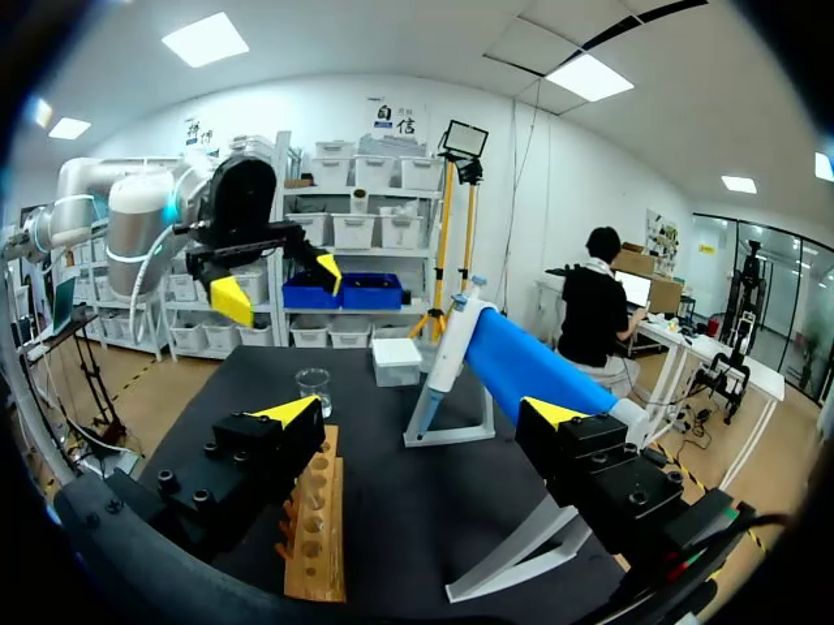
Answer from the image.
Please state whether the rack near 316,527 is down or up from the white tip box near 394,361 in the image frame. down
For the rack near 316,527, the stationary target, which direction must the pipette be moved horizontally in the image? left
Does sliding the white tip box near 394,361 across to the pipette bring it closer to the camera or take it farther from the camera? closer
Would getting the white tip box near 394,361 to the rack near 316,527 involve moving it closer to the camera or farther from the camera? closer
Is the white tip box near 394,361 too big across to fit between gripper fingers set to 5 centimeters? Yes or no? yes
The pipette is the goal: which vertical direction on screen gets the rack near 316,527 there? up
